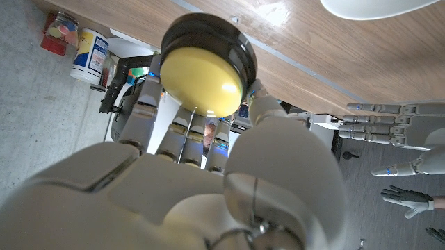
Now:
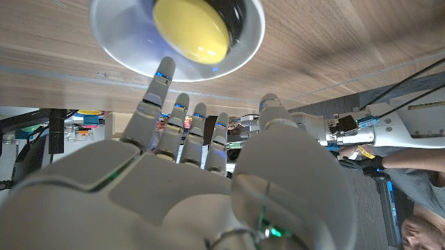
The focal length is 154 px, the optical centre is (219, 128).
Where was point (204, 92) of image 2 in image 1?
[306, 65]
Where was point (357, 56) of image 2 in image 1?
out of view
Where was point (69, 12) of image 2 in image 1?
out of view
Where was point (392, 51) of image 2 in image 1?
out of view
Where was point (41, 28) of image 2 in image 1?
out of view
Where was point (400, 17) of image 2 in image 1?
out of view
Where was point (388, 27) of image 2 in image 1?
out of view
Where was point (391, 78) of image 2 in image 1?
out of view
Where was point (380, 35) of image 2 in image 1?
out of view
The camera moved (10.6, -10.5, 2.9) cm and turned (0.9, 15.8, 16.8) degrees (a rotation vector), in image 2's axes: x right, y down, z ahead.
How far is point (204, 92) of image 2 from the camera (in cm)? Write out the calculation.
Same point in image 1: (306, 65)
Lens distortion: small, but non-square pixels can throw off triangulation
Depth by eye ≈ 45.1 cm
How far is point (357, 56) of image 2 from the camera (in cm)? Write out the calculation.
Same point in image 1: out of view, so can't triangulate
Depth by eye ≈ 32.5 cm
